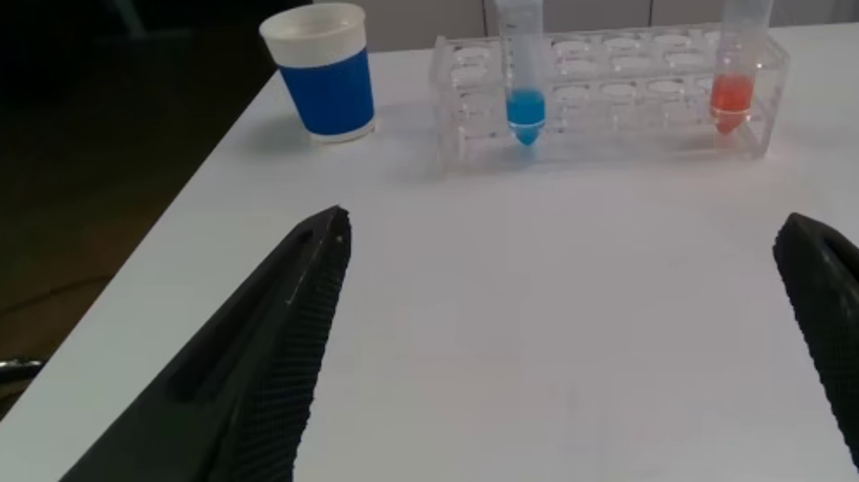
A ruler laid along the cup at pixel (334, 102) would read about 10.6 cm.
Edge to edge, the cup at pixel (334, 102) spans 6.3 cm.
